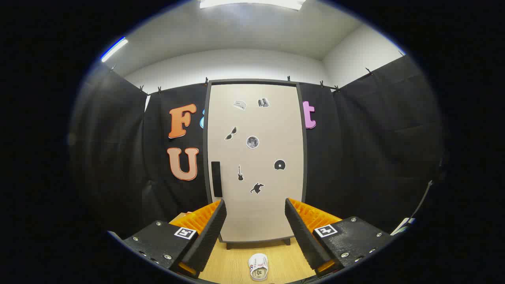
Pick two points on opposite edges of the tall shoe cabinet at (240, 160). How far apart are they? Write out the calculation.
True size ~ 33.0 cm
Opposite edges: (205, 161), (305, 160)
Apparent size = sqrt((305 - 205)**2 + (161 - 160)**2) = 100 px
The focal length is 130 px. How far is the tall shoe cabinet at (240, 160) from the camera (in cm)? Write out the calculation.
Distance from the camera = focal length * true size / apparent size = 130 * 33.0 / 100 = 42.9 cm
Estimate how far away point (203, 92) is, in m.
1.038
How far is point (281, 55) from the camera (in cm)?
136.9
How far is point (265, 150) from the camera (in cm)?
40.8
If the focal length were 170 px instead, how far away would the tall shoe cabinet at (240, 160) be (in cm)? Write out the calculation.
Distance from the camera = focal length * true size / apparent size = 170 * 33.0 / 100 = 56.1 cm
